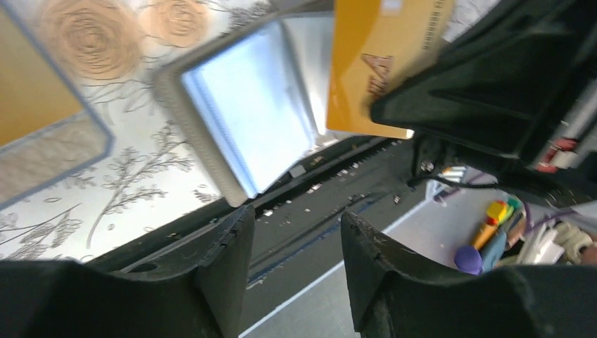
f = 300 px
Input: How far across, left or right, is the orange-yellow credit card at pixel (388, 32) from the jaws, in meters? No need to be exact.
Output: Close to 0.05 meters to the right.
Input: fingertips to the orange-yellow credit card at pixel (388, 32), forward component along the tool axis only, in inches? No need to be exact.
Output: Roughly 3 inches ahead of the tips.
